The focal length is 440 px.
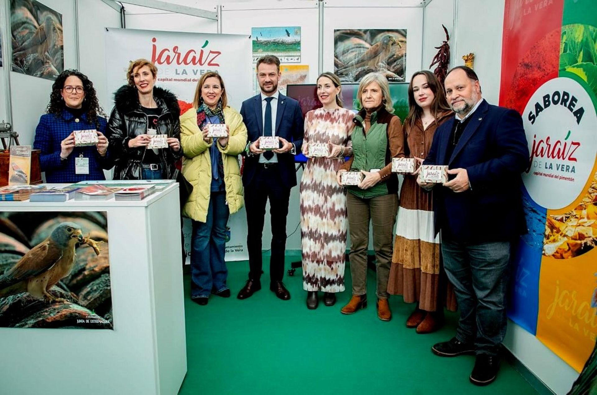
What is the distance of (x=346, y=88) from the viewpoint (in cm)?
435

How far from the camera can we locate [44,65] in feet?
10.2

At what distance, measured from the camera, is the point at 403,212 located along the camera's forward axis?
2.99 meters

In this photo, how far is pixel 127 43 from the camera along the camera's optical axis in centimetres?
404

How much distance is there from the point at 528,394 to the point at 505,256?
27.7 inches

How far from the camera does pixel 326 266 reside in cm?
335

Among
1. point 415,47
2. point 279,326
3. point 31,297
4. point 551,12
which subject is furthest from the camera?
point 415,47

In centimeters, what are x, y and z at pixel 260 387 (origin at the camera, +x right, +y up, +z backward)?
(-20, -99, -229)

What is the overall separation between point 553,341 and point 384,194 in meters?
1.33

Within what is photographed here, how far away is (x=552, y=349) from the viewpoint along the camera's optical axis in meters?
2.15

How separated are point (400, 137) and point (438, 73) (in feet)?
3.67

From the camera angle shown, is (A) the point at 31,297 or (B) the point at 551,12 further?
(B) the point at 551,12

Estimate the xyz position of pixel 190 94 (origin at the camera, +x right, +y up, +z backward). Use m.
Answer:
(-1.04, 0.99, -4.24)

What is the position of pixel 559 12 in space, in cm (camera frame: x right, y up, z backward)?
(123, 87, -208)

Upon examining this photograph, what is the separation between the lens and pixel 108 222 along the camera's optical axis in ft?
5.71

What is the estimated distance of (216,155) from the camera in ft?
11.2

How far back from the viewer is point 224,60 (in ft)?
13.9

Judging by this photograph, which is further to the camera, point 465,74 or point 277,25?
point 277,25

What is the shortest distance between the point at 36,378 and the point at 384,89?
255cm

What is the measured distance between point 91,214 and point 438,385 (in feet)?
6.21

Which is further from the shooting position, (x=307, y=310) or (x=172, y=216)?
(x=307, y=310)

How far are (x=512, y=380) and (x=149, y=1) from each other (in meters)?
4.22

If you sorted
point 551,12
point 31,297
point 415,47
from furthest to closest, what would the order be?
point 415,47
point 551,12
point 31,297
